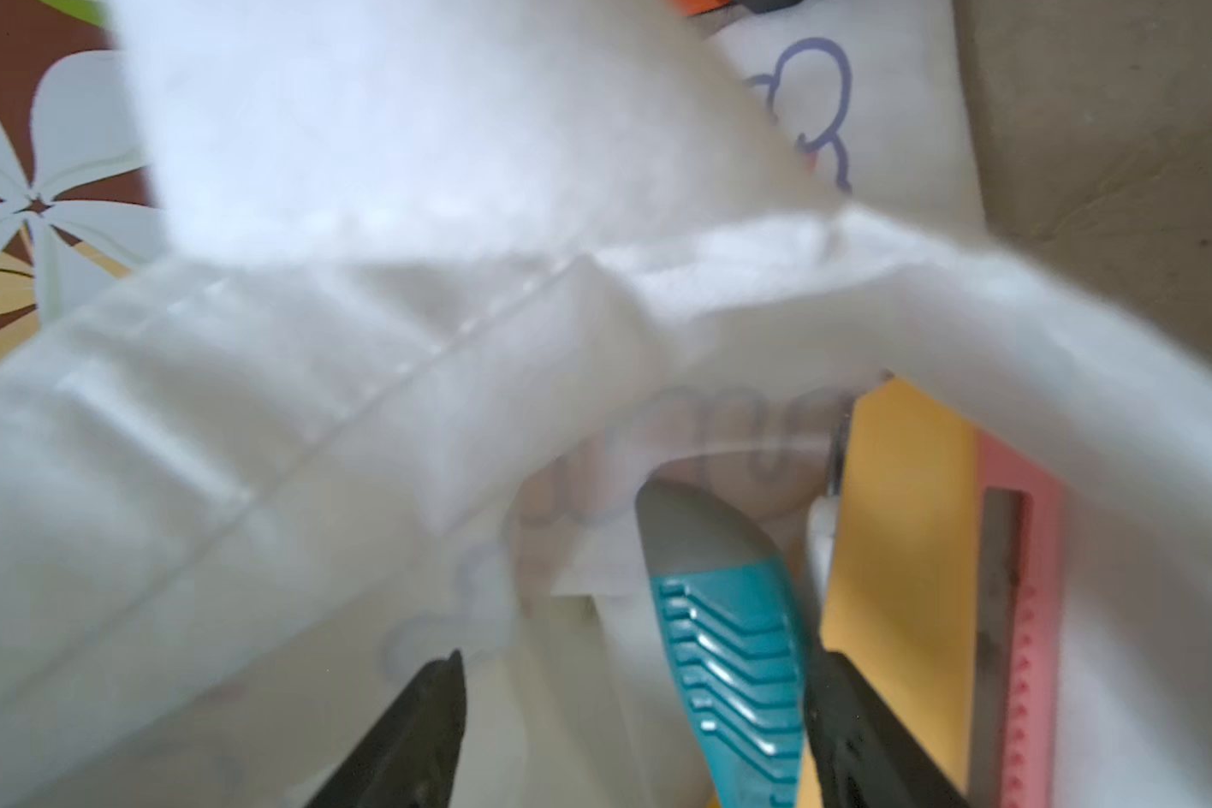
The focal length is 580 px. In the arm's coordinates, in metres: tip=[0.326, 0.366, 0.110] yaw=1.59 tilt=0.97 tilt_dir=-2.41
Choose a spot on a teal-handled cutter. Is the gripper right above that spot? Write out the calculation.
Teal-handled cutter: pixel (734, 653)
Where the gripper would land: (773, 646)
Error right in the picture ≈ -0.009 m
Error up in the picture ≈ -0.003 m
Picture right, in the arm's axes = (cos(yaw), sin(yaw)) = (cos(1.59), sin(1.59)) = (-0.019, 1.000)
Picture up, in the arm's axes = (-sin(yaw), cos(yaw)) = (-1.000, -0.019)
Move = error right * picture right + error up * picture up = -0.009 * (-0.019, 1.000) + (-0.003) * (-1.000, -0.019) = (0.003, -0.009) m
New position = tip + move = (0.326, 0.366) + (0.003, -0.009) = (0.329, 0.357) m
Distance to move = sqrt(0.003^2 + (-0.009)^2) = 0.009 m
Lined up (within 0.02 m)? 0.009 < 0.02, so yes
